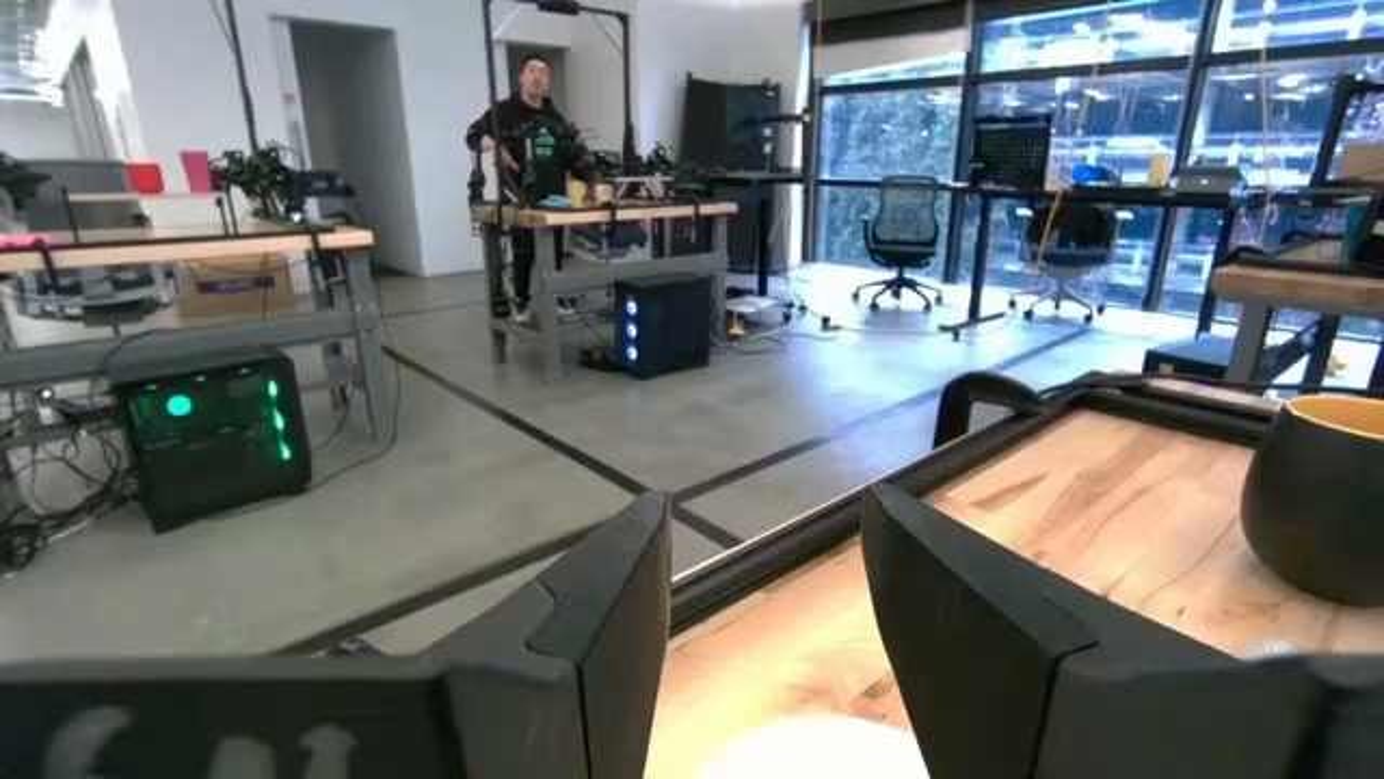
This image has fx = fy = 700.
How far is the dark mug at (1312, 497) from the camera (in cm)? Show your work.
Real size: about 12.2 cm
Edges: (1312, 397), (1312, 593)
Size in pixels = 593 - 397 = 196 px
Distance from the camera = focal length * real size / size in pixels = 700 * 12.2 / 196 = 43.6 cm
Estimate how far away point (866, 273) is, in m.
5.050
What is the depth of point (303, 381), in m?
2.803
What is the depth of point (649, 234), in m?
3.597
